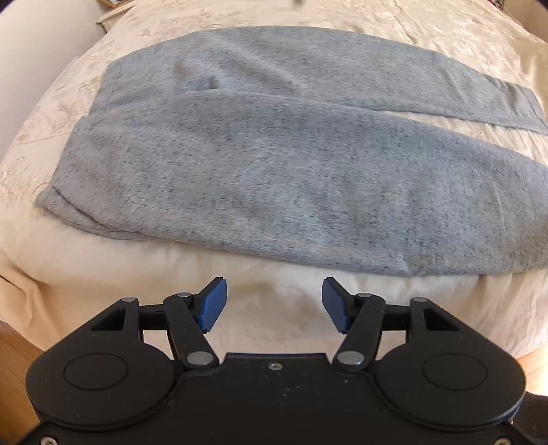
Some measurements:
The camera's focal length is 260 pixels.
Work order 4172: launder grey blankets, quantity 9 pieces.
What is the depth value of the cream embroidered bedspread near (274, 270)?
About 8.2 inches.
What's the distance from my viewpoint to the surface at (272, 123)?
About 9.8 inches.
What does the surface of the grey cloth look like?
Mottled, heathered grey
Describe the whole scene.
A large grey cloth lies loosely folded over a cream bedspread with a stitched pattern. The bedspread hangs down the side in soft folds, with a bit of brown floor visible at the lower left. Two black gripper fingers reach in from the bottom of the view.
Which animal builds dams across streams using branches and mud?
The beaver
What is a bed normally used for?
Sleeping or resting
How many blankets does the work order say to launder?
9 pieces
What depth would a depth sensor at the camera report for the surface at (340, 183)?
About 8.6 inches.
